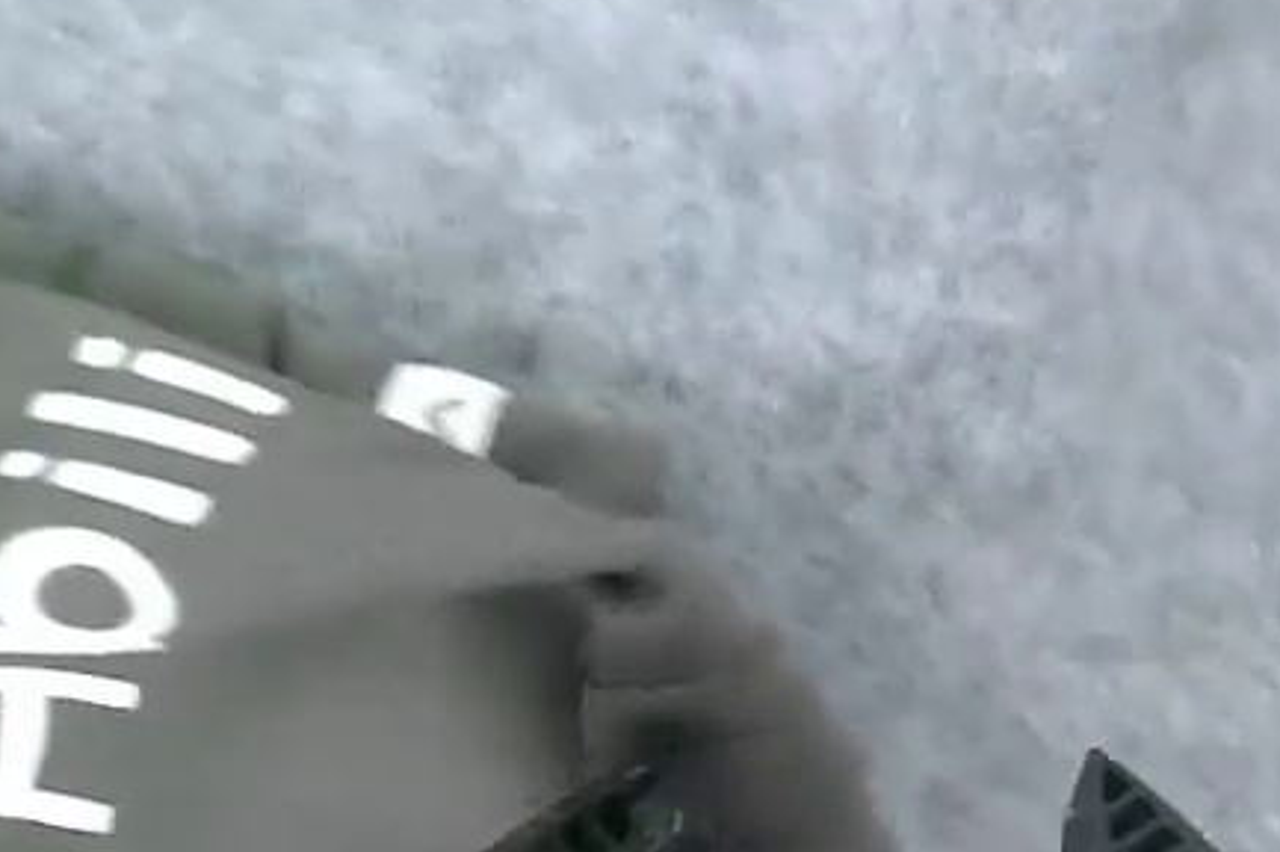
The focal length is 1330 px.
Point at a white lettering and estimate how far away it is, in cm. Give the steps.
Pixel: (51, 631)
Edge pixels: (33, 531), (33, 652)
Apparent span = 652 - 531 = 121 px
Physical span ~ 1.2 cm
Distance from the camera = focal length * physical span / apparent span = 1330 * 1.2 / 121 = 13.2 cm
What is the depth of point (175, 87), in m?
0.139
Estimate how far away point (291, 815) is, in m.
0.136
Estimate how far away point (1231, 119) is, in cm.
16.3
